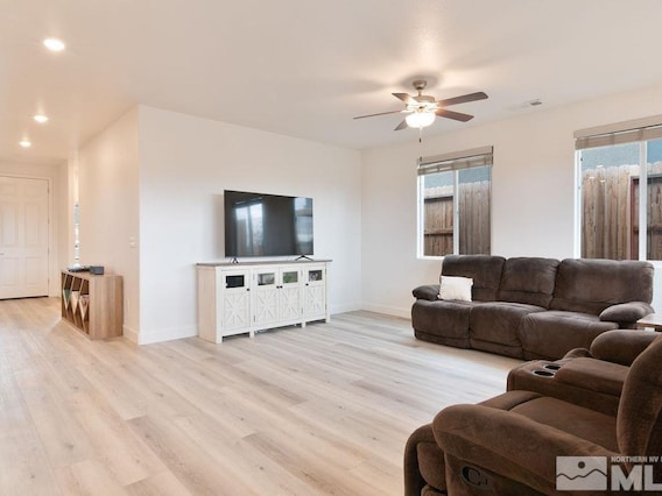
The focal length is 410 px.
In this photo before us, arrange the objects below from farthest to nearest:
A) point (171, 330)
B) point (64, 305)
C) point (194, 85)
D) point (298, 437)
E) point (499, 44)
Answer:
point (64, 305) > point (171, 330) > point (194, 85) > point (499, 44) > point (298, 437)

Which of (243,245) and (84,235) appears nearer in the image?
(243,245)

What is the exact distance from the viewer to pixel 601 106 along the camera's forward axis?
440 centimetres

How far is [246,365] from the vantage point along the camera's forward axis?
3.88 m

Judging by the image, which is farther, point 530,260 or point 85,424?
point 530,260

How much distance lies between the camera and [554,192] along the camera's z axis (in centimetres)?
480

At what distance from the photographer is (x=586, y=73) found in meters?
3.79

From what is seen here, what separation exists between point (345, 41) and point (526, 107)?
2644 millimetres

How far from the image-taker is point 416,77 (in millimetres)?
3829

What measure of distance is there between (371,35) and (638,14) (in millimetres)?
1811

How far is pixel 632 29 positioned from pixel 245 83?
318 cm

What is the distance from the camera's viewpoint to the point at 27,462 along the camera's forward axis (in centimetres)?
216

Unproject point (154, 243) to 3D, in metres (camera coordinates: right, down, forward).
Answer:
(-2.05, -0.05, 4.70)

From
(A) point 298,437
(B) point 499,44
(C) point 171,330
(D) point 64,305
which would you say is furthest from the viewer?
(D) point 64,305

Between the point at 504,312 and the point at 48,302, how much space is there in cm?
793

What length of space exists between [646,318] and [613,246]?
1422mm

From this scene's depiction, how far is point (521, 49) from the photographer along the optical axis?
330 centimetres

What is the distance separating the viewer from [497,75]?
380 centimetres

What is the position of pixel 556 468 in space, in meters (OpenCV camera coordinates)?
(0.58, 0.57, 1.06)

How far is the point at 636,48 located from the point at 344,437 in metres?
3.71

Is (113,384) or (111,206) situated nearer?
(113,384)

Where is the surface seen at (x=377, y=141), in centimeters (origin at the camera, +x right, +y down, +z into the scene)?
(71, -165, 635)

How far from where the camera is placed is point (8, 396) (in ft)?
10.1
